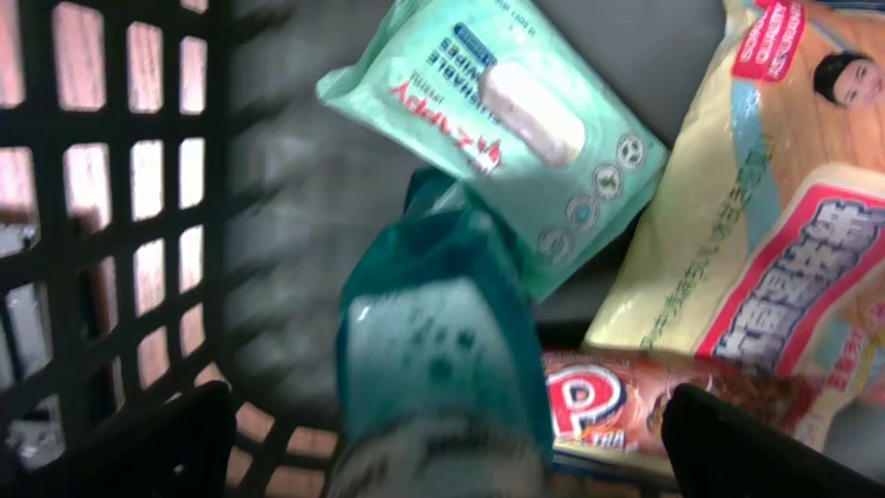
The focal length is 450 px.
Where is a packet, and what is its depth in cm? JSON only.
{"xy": [468, 83], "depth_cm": 15.4}
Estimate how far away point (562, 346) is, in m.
0.209
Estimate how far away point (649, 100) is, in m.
0.183
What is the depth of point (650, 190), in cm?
17.4
